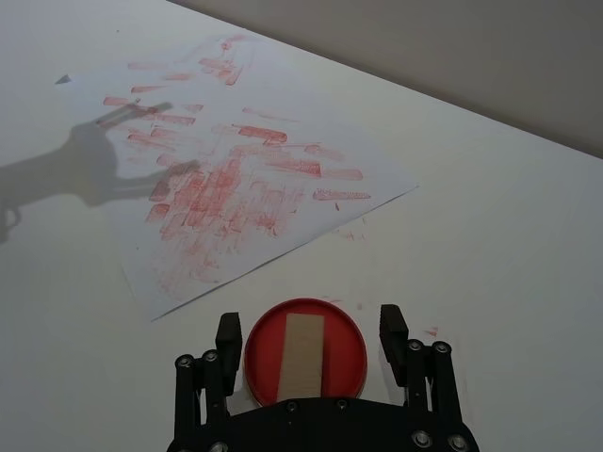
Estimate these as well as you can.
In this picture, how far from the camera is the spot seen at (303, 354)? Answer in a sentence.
The spot seen at (303, 354) appears at a camera distance of 6.8 inches.
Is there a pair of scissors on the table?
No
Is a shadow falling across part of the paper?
Yes
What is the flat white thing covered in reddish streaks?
A sheet of paper
